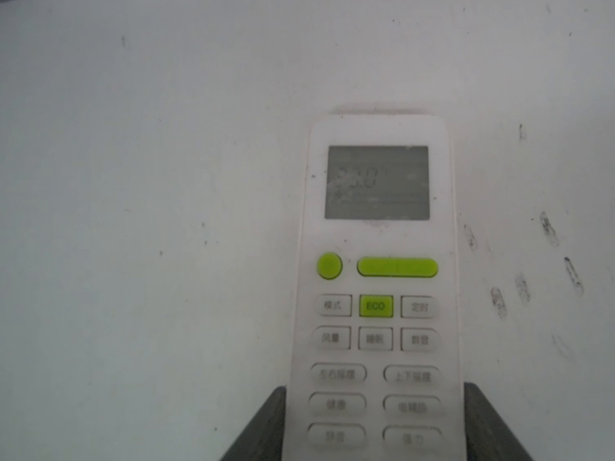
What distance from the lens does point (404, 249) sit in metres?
0.085

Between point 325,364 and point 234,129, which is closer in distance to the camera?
point 325,364

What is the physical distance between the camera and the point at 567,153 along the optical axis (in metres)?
0.093

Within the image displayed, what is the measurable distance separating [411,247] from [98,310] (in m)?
0.127

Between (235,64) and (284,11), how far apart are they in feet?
0.119

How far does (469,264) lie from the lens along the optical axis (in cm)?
9.3

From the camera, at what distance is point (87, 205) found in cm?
14.6

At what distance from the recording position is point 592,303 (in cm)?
7.8

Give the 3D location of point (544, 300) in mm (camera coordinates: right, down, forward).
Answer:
(86, 24, 83)

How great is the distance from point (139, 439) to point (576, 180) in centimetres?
18.9

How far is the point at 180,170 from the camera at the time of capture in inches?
5.44

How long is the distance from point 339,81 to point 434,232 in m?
0.083

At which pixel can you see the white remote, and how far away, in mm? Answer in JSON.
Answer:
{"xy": [376, 245], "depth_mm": 88}

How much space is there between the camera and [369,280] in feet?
0.276

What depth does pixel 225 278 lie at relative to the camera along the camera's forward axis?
0.387 feet

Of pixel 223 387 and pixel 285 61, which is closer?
pixel 223 387

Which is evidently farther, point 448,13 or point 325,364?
point 448,13

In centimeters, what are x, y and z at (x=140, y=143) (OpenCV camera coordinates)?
(-7.3, -3.6, 14.8)
